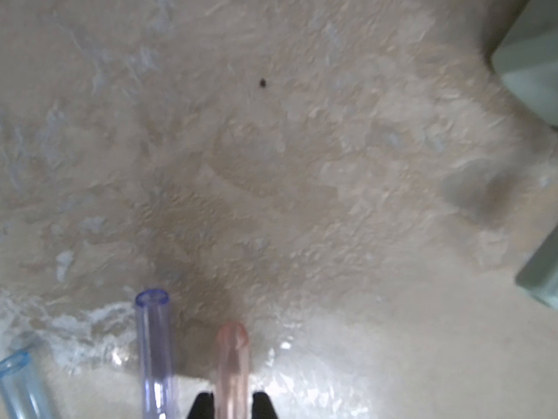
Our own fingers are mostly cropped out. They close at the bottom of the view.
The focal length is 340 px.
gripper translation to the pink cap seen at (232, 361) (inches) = 0.0 left / 0.3 up / 0.4 forward
